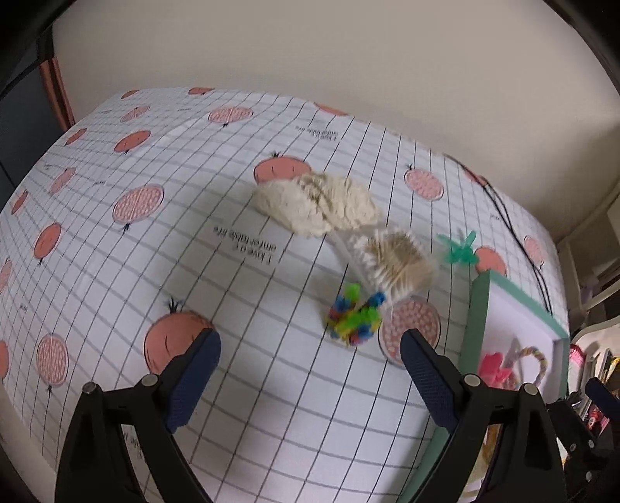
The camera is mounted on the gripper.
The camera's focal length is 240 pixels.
Find which of the green clip at pixel (x=459, y=250) and the cream knitted cloth at pixel (x=316, y=207) lies farther from the camera.

the green clip

How far apart, point to point, are the spot at (x=306, y=222) and the green clip at pixel (x=459, y=250)? Roughly is fine.

0.18 m

how far is the spot at (x=134, y=248) from the multicoloured block toy at pixel (x=355, y=319) in real life
Roughly is fine.

0.22 m

Could you estimate how far the multicoloured block toy at pixel (x=355, y=319) is from the camera? Roughly is fine.

0.15 m

Let me check the distance from the spot at (x=303, y=214) to the spot at (x=450, y=128). Roughly is fine.

0.36 m

Distance of the spot at (x=121, y=259) relative to the cream knitted cloth at pixel (x=316, y=207)? Roughly is fine.

0.20 m

Which has the lower depth value, the spot at (x=121, y=259) or the spot at (x=200, y=402)?

the spot at (x=200, y=402)

Does the spot at (x=303, y=214) or the spot at (x=450, y=128) sit farther from the camera?

the spot at (x=450, y=128)

